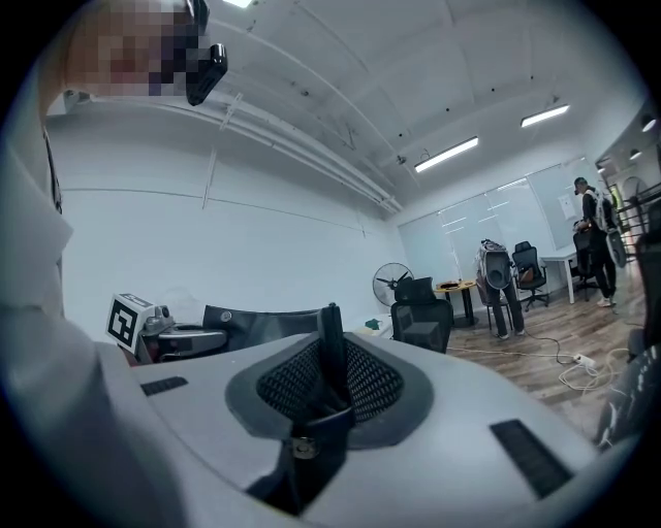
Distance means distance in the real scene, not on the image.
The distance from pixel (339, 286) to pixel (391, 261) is 219 cm.
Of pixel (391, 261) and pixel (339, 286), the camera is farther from pixel (391, 261).
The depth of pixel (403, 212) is 385 cm.
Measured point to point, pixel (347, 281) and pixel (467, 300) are 260 cm apart.
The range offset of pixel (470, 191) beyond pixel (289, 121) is 69 cm.
